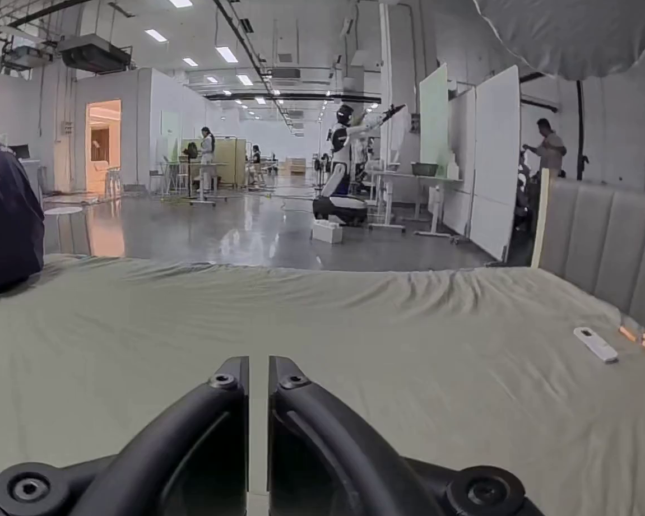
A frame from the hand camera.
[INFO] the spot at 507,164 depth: 258 centimetres
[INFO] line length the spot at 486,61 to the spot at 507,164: 500 centimetres
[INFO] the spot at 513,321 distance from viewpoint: 73 centimetres
